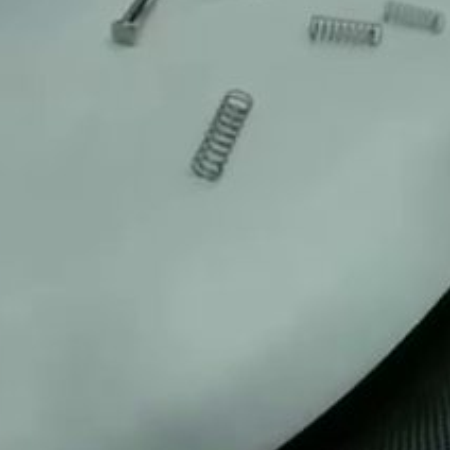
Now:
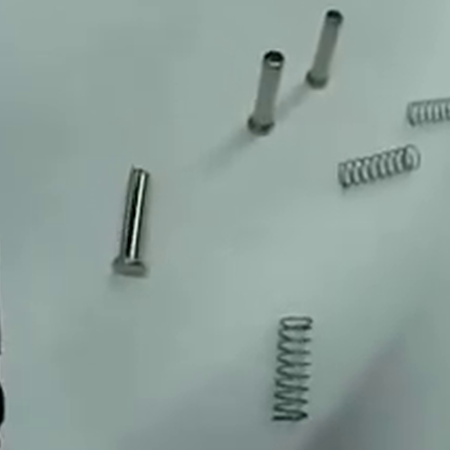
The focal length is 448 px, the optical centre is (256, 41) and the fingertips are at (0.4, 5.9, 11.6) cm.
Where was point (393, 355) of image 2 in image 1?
[317, 160]
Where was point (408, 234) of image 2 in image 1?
[358, 84]
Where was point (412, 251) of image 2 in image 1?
[358, 96]
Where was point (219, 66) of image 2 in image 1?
out of view
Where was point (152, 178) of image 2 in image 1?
out of view
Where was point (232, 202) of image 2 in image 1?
[219, 22]
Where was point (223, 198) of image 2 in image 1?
[213, 18]
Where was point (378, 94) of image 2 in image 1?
out of view
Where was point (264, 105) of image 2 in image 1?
out of view
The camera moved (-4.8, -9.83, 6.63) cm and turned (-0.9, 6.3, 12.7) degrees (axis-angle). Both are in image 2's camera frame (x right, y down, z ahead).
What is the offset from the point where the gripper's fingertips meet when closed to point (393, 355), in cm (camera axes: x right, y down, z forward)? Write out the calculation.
In image 1: (317, 160)
Lens distortion: too large to triangulate
Depth by eye: about 17.4 cm
Right of the camera: about 6.8 cm
Down from the camera: about 15.5 cm
Offset = (right, down, depth) - fingertips = (6.8, 15.5, 17.4) - (0.4, 5.9, 11.6) = (6.4, 9.6, 5.8) cm
Is that point where the fingertips would close? no
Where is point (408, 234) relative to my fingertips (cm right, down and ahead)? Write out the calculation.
In image 1: (358, 84)
Lens distortion: too large to triangulate
Depth by eye: about 23.0 cm
Right of the camera: about 8.7 cm
Down from the camera: about 11.1 cm
Offset = (right, down, depth) - fingertips = (8.7, 11.1, 23.0) - (0.4, 5.9, 11.6) = (8.3, 5.2, 11.4) cm
Is that point where the fingertips would close? no
